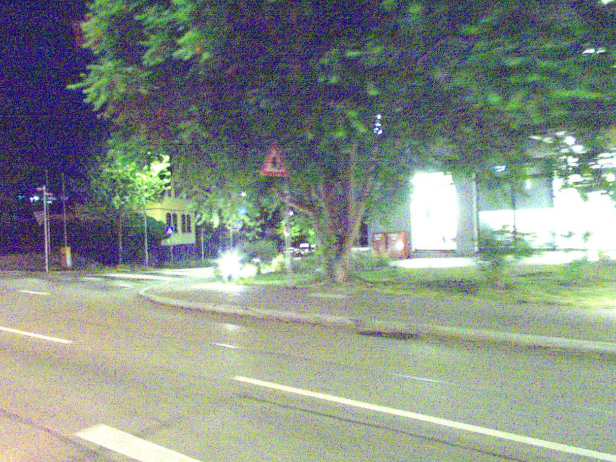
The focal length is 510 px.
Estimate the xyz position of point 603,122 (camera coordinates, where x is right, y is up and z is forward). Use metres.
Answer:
(5.90, 2.14, 11.30)

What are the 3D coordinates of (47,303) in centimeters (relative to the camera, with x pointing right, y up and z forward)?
(-615, -167, 1125)

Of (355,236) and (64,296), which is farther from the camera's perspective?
(64,296)

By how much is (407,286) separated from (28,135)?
26.4 metres

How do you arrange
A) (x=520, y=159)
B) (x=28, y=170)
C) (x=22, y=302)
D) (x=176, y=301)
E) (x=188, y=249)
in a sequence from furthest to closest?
(x=188, y=249) > (x=28, y=170) > (x=520, y=159) > (x=22, y=302) > (x=176, y=301)

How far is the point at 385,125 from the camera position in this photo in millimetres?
9615

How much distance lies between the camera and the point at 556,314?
8205mm

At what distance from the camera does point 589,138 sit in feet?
34.7

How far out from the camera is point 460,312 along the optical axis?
8.42 m

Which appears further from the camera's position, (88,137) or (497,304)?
(88,137)

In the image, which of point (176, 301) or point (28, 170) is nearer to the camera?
point (176, 301)

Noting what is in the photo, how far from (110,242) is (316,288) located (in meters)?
27.6

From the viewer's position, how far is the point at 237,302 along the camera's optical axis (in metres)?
10.1

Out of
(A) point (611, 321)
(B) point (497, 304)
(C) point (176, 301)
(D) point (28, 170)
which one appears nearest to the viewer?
(A) point (611, 321)

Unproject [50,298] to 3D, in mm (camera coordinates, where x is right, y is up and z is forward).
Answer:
(-6578, -1676, 12142)

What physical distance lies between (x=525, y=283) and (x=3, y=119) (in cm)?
3097

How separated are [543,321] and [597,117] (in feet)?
18.4

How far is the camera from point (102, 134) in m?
29.3

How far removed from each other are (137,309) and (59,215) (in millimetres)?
36734

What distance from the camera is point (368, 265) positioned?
62.4 ft

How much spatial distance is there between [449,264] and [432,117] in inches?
354

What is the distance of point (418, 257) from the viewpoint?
77.7 ft

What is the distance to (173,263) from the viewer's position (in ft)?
119
